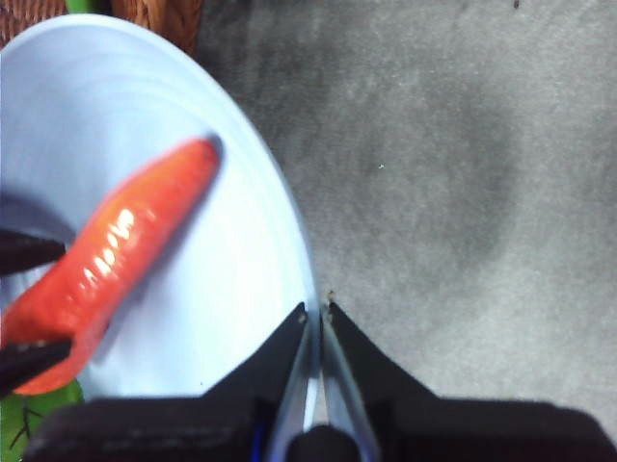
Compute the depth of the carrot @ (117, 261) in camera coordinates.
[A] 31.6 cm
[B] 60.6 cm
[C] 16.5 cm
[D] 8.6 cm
[C]
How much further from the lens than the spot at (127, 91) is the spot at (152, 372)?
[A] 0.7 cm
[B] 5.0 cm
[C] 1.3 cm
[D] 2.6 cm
[D]
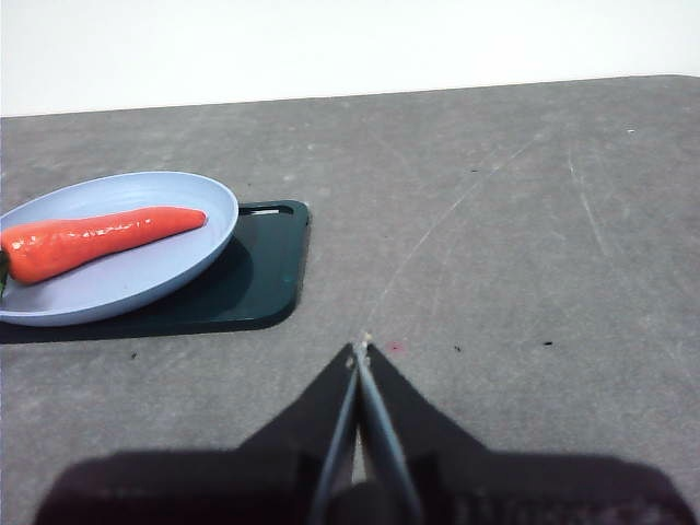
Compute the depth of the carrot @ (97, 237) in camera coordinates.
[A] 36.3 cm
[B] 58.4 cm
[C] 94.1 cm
[A]
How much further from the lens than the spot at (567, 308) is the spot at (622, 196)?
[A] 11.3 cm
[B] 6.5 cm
[A]
